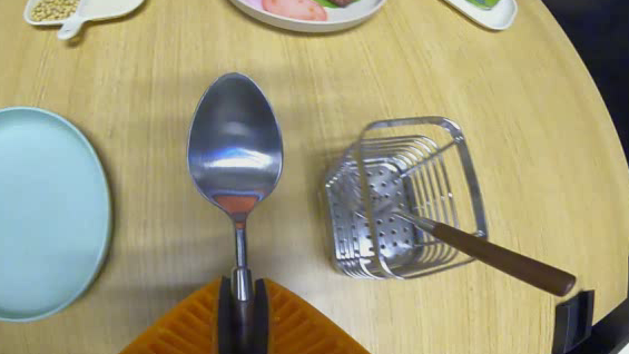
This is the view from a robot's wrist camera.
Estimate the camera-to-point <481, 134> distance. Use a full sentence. Relative to the camera, point <481, 134> sits at a depth of 35.2 centimeters.
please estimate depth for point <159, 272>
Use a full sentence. The distance from the camera to point <159, 272> is 25.5 centimeters.
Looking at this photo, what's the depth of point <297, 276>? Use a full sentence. The distance between the lens and point <297, 276> is 27.4 centimeters.
